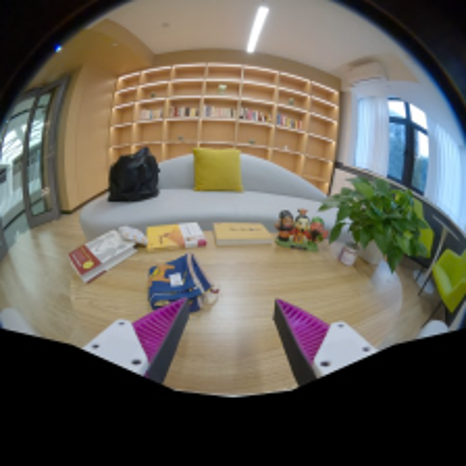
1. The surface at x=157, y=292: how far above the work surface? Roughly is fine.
The surface at x=157, y=292 is 4 cm above the work surface.
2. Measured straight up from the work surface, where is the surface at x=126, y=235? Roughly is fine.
The surface at x=126, y=235 is 6 cm above the work surface.
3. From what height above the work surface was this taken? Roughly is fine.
The lens's height over the work surface is 33 cm.
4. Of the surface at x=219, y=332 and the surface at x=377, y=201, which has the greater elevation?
Of the surface at x=219, y=332 and the surface at x=377, y=201, the surface at x=377, y=201 is higher.
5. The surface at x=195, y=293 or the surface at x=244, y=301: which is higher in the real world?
Of the surface at x=195, y=293 and the surface at x=244, y=301, the surface at x=195, y=293 is higher.
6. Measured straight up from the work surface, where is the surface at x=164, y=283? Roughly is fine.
Measured up from the work surface, the surface at x=164, y=283 is at 4 cm.
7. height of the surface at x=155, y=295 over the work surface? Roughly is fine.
Relative to the work surface, the height of the surface at x=155, y=295 is 3 cm.
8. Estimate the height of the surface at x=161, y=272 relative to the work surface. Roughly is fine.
Relative to the work surface, the height of the surface at x=161, y=272 is 4 cm.
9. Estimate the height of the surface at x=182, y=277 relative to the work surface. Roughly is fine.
Measured up from the work surface, the surface at x=182, y=277 is at 5 cm.
